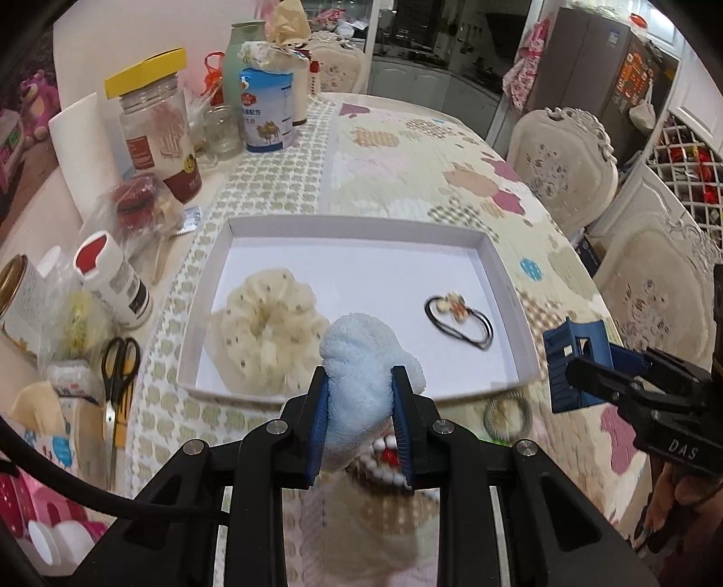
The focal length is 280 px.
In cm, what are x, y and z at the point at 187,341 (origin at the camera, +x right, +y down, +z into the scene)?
(-15.6, 3.4, 21.2)

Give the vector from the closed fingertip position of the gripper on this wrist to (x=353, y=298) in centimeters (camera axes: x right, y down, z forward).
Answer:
(-0.8, -4.0, 16.0)

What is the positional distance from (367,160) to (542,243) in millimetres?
351

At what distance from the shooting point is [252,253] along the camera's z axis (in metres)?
0.310

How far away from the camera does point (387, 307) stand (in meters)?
0.289

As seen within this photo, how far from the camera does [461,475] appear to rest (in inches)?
2.24

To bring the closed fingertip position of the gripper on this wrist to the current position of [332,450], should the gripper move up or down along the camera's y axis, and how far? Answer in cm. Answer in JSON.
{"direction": "down", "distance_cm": 2.3}

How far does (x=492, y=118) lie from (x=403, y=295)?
2402 millimetres

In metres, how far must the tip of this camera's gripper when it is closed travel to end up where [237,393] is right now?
0.133

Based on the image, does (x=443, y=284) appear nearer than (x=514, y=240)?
Yes

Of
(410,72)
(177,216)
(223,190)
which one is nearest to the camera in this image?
(177,216)

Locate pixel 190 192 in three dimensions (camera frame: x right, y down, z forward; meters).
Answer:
(-0.276, -0.180, 0.361)

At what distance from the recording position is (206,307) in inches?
9.94

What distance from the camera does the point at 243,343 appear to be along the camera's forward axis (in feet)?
0.698

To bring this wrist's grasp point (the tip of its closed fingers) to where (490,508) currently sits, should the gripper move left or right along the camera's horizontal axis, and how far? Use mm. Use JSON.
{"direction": "right", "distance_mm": 29}

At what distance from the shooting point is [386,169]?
459 millimetres

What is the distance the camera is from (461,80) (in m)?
2.132

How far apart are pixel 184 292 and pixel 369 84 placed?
3274 millimetres

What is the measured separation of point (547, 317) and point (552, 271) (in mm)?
108

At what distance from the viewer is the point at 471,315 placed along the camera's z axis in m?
0.296

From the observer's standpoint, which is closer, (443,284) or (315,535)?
(315,535)

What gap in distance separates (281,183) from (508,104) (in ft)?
6.922

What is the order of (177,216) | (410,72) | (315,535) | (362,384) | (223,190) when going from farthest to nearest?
(410,72)
(223,190)
(177,216)
(315,535)
(362,384)

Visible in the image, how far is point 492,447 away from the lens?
0.229ft

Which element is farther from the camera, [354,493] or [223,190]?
[223,190]

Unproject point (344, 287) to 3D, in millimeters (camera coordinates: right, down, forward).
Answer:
(-19, -17, 297)

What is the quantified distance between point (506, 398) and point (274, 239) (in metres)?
0.322
